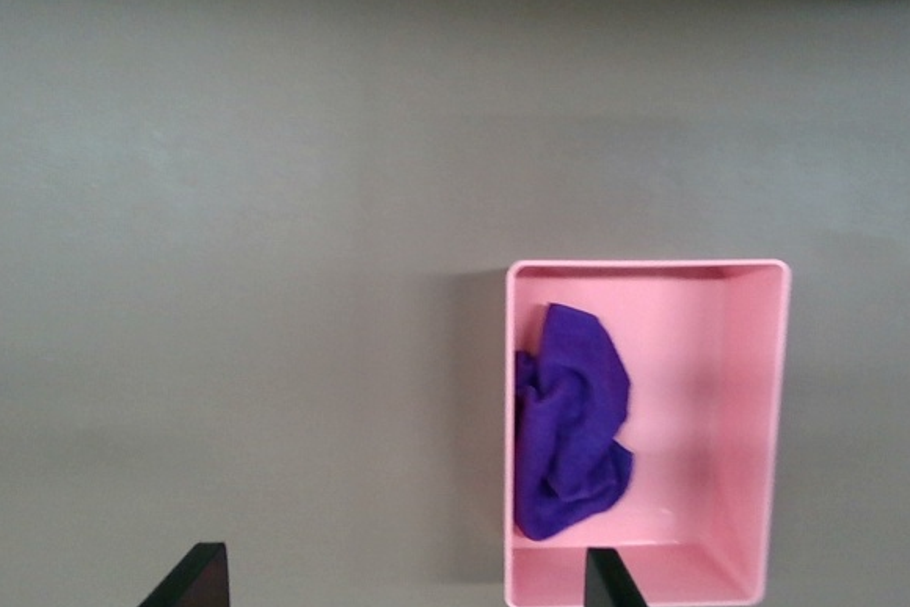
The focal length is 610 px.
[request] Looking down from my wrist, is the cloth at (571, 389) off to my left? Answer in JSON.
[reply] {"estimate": false}
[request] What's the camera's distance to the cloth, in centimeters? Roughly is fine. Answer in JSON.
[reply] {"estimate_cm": 58}
